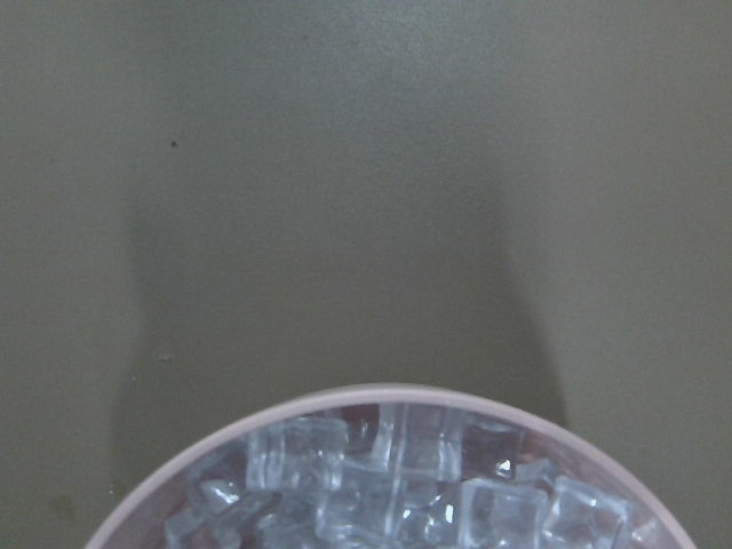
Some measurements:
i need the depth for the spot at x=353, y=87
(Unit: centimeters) 23.4
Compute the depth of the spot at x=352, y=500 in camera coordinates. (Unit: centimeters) 17.2
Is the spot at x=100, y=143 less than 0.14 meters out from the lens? Nope
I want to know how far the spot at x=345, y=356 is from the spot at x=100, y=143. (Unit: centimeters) 14.5
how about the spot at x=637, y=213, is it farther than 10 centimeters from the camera Yep
